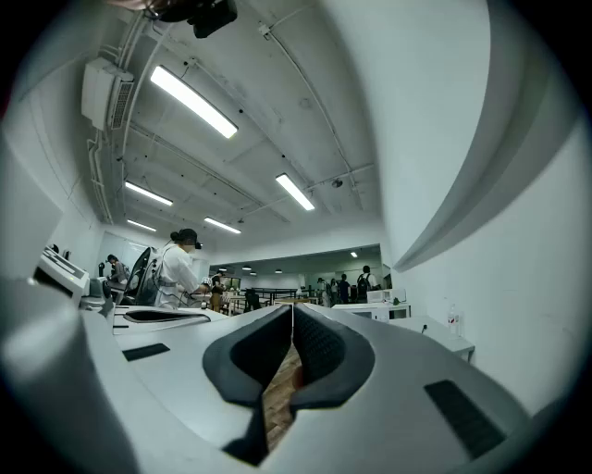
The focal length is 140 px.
does the spot at pixel [308, 268] sit closer to the lens than the spot at pixel [359, 199] does
Answer:
No.
Is the distance from the camera to the spot at pixel [244, 271] greater than the distance to the microwave at pixel [378, 311]?
Answer:
Yes.
Need depth of the spot at pixel [371, 255] from the camera.
Answer:
5.19 m.
